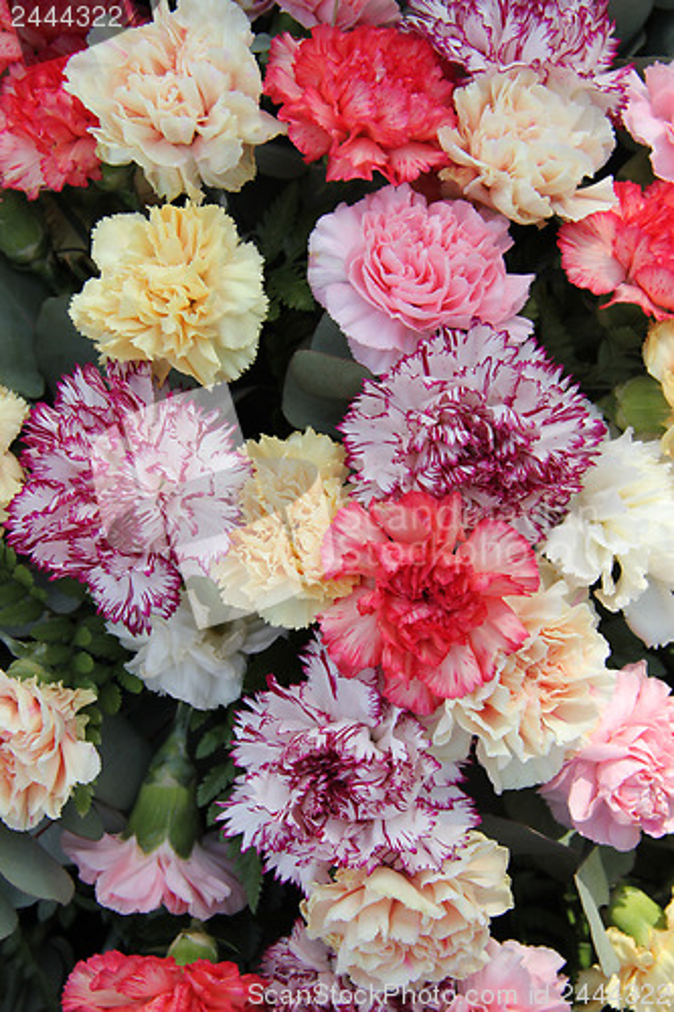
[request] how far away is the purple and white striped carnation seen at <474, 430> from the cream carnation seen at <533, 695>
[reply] 0.079 metres
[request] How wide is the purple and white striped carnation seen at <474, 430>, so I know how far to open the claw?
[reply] 0.070 metres
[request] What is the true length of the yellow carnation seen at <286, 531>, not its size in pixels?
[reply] About 0.057 metres.
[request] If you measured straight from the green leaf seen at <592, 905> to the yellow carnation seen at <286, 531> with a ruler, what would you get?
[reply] My estimate is 0.165 metres.
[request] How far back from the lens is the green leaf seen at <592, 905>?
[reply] Roughly 0.462 metres.
